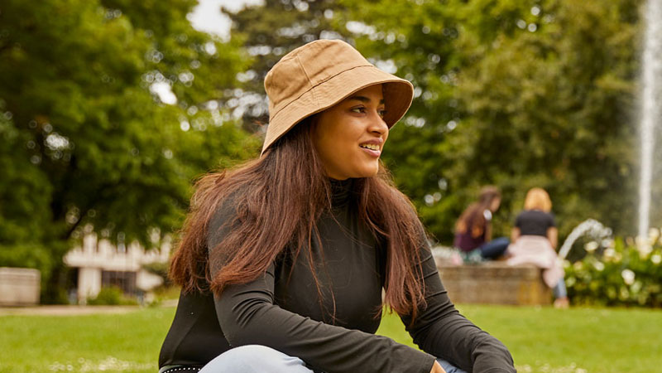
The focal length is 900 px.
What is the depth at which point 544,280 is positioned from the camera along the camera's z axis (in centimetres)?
1429

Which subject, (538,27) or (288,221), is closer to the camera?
(288,221)

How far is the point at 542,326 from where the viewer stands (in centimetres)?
998

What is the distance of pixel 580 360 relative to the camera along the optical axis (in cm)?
760

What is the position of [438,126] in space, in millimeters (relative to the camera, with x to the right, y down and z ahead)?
(3376, -1890, 28359)

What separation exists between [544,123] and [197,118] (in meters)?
9.19

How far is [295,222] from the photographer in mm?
2879

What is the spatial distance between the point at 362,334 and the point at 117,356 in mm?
5633

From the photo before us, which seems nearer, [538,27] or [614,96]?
[614,96]

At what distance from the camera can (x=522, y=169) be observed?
77.0ft

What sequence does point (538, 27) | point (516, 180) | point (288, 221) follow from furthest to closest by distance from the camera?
point (538, 27) > point (516, 180) > point (288, 221)

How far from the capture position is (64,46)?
18984 mm

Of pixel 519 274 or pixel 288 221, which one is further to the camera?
pixel 519 274

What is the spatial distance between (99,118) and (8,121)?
75.1 inches

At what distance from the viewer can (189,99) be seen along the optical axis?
25.2 metres

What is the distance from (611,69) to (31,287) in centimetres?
1421

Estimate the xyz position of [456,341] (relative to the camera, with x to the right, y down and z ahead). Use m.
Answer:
(0.42, 0.52, 3.02)

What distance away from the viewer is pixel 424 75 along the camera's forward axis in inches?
1159

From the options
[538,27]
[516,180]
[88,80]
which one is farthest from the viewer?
[538,27]

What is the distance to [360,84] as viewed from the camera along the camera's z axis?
2.88 meters

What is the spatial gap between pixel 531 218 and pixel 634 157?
8.13 metres

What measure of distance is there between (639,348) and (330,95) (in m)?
6.49

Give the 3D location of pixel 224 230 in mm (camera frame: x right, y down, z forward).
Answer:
(-330, 137, 2791)
